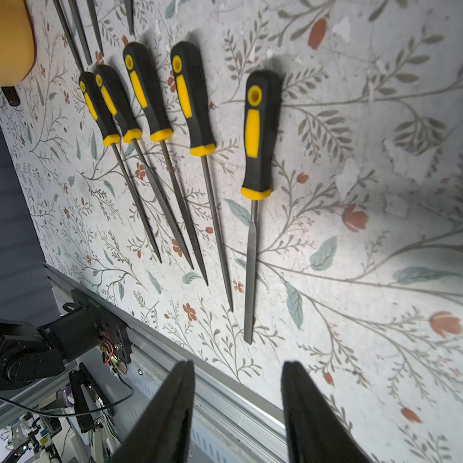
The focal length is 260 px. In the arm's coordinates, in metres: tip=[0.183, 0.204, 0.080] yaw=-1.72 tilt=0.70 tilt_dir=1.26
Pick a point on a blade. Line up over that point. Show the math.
Blade: at (255, 203)
Spot straight below the gripper: (325, 283)
Offset right in the image: about -0.044 m
Offset up in the image: about 0.038 m
Image right, in the arm's axes = (cos(yaw), sin(yaw)) = (cos(-1.72), sin(-1.72)) = (-0.149, -0.989)
Image up, in the arm's axes = (-sin(yaw), cos(yaw)) = (0.989, -0.149)
Move = offset right * image right + offset up * image up = -0.044 * (-0.149, -0.989) + 0.038 * (0.989, -0.149) = (0.044, 0.038) m
Goal = tip + move = (0.183, 0.204) + (0.044, 0.038) = (0.227, 0.242) m
Length of the move = sqrt(0.044^2 + 0.038^2) = 0.058 m
Lined up before moving (within 0.02 m)? 0.058 >= 0.02, so no
